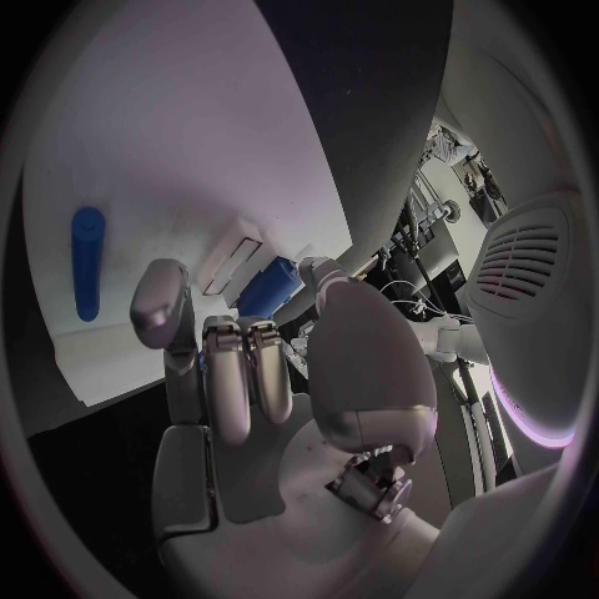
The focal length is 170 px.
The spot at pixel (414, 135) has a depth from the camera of 12.3 cm.
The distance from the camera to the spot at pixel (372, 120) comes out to 8.8 cm.
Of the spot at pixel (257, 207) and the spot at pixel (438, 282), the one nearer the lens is the spot at pixel (257, 207).
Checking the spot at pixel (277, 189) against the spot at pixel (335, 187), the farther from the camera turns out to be the spot at pixel (335, 187).
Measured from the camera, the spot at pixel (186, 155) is 5.1 cm away.
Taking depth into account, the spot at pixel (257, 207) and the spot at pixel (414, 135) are 18.3 cm apart.
